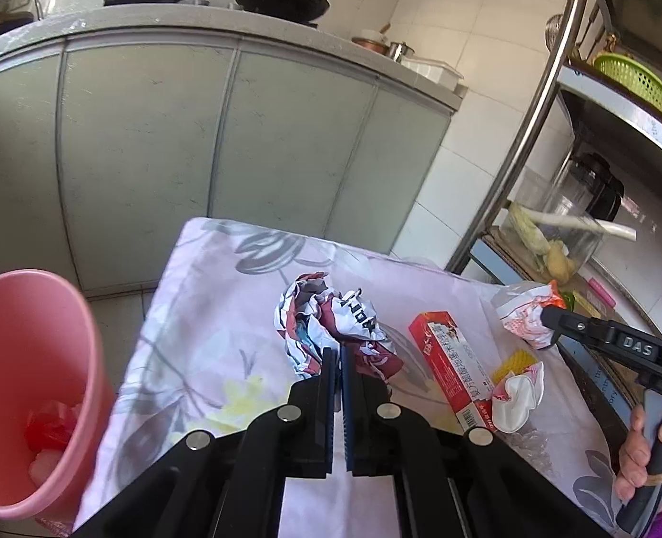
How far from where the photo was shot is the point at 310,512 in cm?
13.0

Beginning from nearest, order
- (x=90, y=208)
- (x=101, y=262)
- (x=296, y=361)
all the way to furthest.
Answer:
(x=296, y=361)
(x=90, y=208)
(x=101, y=262)

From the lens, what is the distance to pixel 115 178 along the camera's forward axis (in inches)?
20.21

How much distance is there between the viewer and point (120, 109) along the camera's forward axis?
427 millimetres

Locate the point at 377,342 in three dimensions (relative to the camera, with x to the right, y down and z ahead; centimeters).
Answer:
(2.3, 3.6, 14.1)

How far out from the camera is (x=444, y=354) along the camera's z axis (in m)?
0.24

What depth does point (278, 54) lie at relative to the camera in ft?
1.73

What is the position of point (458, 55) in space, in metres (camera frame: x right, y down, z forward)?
(0.469, -0.815, 0.818)

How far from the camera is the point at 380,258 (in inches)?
13.80

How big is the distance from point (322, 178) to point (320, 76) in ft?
1.00

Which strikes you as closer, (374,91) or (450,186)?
(374,91)

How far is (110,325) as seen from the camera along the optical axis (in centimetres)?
64.0

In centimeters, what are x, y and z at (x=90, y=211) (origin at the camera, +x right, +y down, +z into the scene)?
(-57.0, -14.4, 51.5)

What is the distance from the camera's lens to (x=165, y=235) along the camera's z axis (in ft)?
2.23

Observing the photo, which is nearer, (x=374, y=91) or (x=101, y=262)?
(x=101, y=262)

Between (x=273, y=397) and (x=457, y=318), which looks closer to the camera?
(x=273, y=397)

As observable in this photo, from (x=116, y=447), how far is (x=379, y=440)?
0.15 meters

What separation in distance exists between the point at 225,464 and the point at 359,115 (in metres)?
0.84

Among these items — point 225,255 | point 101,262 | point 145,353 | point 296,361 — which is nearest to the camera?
point 296,361

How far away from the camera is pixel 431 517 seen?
1.57 inches

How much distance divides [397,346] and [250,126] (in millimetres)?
602

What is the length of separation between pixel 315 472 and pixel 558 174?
847 millimetres

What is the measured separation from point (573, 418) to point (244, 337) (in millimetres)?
390
